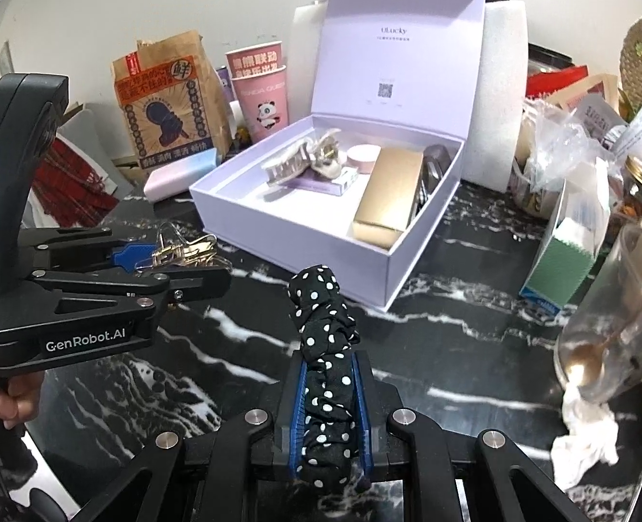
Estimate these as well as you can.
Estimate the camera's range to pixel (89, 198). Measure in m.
0.749m
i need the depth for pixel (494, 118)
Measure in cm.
26.8cm
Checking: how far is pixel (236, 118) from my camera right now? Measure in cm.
52.2cm
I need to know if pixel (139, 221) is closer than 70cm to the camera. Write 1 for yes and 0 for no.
1
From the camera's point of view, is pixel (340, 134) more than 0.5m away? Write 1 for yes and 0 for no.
0
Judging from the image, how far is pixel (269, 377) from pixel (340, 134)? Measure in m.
0.337m
